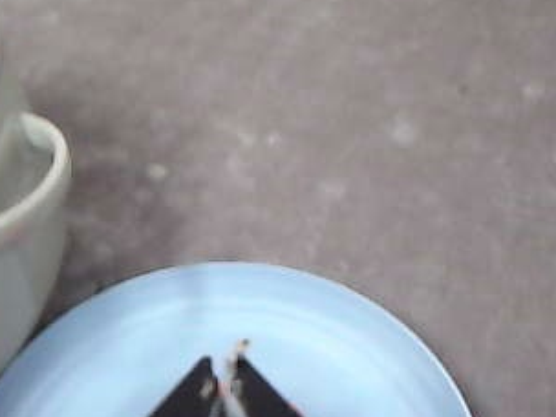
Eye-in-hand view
How much farther than point [207, 328] is point [138, 63] from the camera? I need it in cm.
16.6 cm
Guess how far the blue plate at pixel [353, 366] is from the lens. I need it in cm.
36.5 cm
how far the blue plate at pixel [353, 366] from point [416, 119]
I need it in cm.
18.6 cm
